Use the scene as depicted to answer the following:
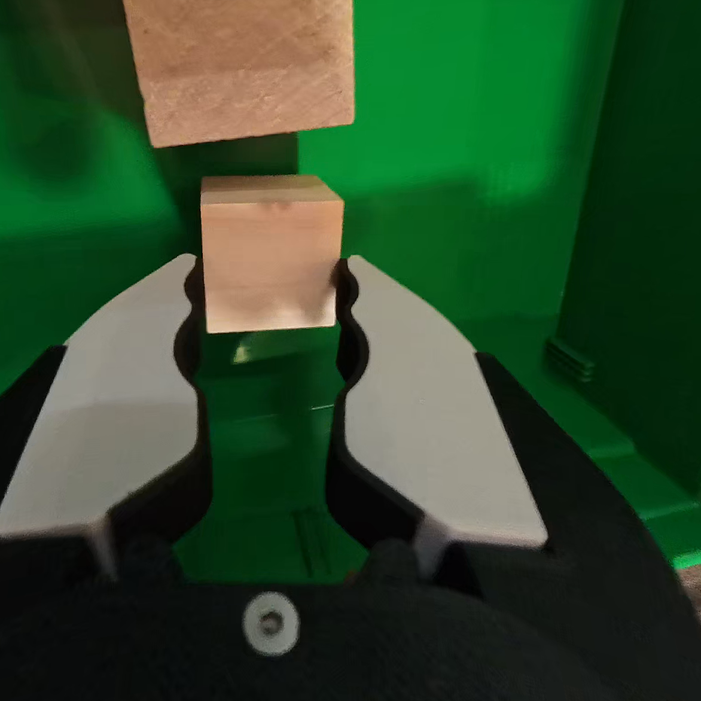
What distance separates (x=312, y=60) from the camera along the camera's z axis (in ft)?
0.343

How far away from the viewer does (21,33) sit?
0.119 meters

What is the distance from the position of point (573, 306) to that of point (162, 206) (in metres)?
0.181

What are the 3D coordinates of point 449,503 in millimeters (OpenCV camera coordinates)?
(13, 20, 73)

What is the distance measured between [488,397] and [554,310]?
16.4 centimetres

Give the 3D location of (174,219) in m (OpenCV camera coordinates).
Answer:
(-0.065, -0.048, 0.163)

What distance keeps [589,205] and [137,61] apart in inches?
7.19

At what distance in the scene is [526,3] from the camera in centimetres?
16.1

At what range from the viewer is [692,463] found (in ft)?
0.659

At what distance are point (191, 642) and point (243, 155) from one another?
147 mm

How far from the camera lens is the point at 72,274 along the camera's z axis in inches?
6.38

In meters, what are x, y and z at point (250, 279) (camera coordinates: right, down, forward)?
(-0.029, -0.021, 0.133)

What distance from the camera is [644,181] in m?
0.185

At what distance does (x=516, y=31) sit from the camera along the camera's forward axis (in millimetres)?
165

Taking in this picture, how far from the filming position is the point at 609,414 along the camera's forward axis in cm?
22.9

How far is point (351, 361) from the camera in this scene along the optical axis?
109 mm
